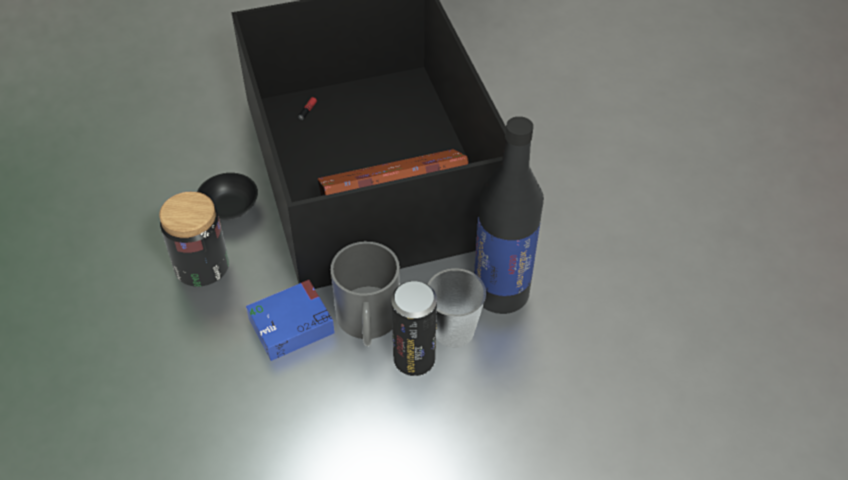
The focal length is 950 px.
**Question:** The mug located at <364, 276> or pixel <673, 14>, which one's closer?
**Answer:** the mug located at <364, 276>

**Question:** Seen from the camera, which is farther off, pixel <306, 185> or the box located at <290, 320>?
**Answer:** pixel <306, 185>

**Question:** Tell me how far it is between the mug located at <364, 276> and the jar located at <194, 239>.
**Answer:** 0.22 meters

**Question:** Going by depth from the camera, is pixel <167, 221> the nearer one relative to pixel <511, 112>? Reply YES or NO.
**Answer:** YES

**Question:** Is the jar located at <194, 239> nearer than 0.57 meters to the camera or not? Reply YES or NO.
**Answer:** NO

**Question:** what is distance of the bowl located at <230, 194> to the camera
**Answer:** 1.37 meters

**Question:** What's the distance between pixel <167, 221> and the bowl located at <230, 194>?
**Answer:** 0.19 meters

